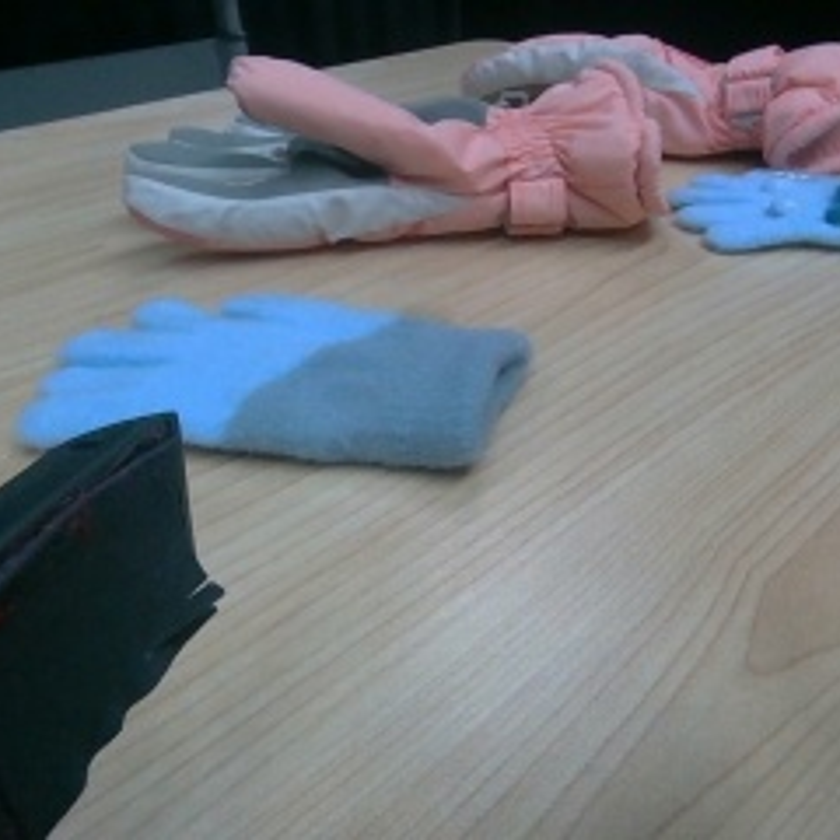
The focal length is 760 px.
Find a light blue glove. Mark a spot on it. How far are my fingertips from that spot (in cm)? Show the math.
Where the fingertips would meet: at (551, 471), depth ≈ 11.4 cm
Light blue glove: at (292, 376), depth ≈ 20.8 cm
Forward = object depth - fingertip depth = 20.8 - 11.4 = 9.4 cm
Right of the fingertips ≈ -6.3 cm
Down from the fingertips ≈ -2.0 cm
Straight-line distance = sqrt(forward^2 + right^2 + down^2) = sqrt(9.4^2 + (-6.3)^2 + (-2.0)^2) = 11.5 cm
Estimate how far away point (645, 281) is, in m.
0.279
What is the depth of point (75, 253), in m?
0.297
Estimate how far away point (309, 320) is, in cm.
23.5
